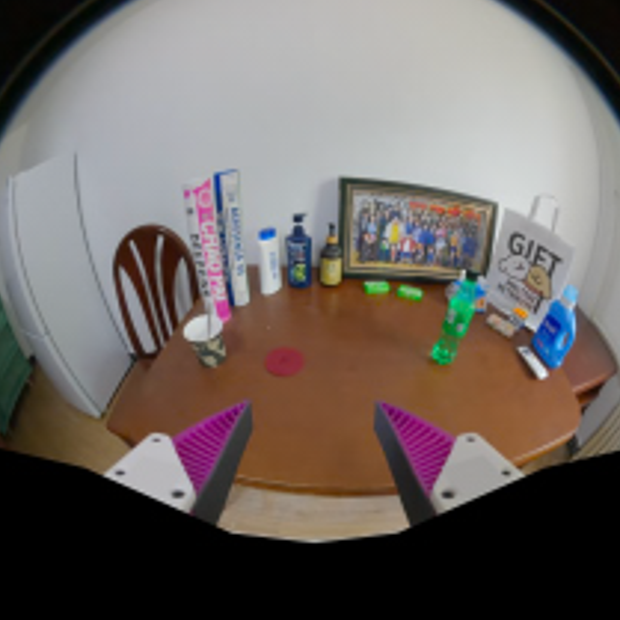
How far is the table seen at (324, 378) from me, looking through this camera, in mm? 551 millimetres.
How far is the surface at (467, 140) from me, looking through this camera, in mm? 663 millimetres.
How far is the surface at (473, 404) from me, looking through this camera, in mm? 461 millimetres.
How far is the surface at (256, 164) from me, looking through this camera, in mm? 794 millimetres.
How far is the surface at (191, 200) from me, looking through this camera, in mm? 498 millimetres.
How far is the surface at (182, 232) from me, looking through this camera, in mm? 941 millimetres.
